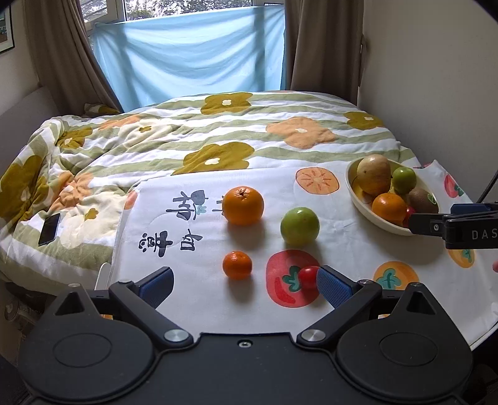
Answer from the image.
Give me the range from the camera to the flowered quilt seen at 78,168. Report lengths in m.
Roughly 0.824 m

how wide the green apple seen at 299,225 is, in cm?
Roughly 5.4 cm

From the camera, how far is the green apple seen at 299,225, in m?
Roughly 0.292 m

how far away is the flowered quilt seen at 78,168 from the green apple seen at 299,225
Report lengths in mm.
Roughly 995 mm

